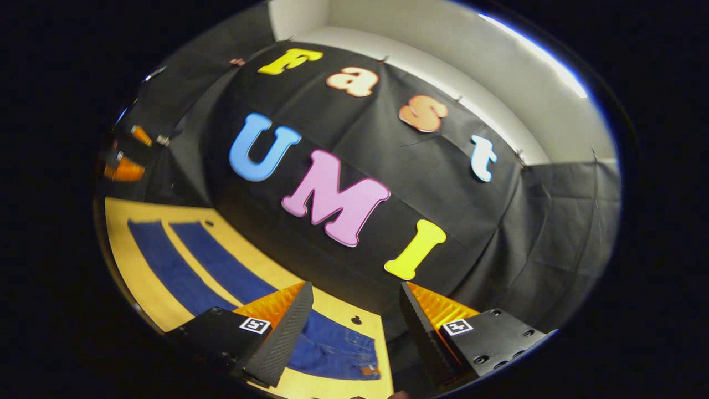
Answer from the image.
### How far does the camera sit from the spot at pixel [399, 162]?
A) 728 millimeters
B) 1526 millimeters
A) 728 millimeters

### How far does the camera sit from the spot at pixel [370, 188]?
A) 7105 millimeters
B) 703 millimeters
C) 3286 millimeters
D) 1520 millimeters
B) 703 millimeters

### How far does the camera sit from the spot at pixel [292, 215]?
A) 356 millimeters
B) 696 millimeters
B) 696 millimeters

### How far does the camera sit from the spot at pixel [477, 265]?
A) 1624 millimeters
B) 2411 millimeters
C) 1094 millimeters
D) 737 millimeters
D) 737 millimeters

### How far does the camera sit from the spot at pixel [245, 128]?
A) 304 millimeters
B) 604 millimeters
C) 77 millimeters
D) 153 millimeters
B) 604 millimeters

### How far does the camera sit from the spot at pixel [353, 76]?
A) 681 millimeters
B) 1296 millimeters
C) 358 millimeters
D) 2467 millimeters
A) 681 millimeters

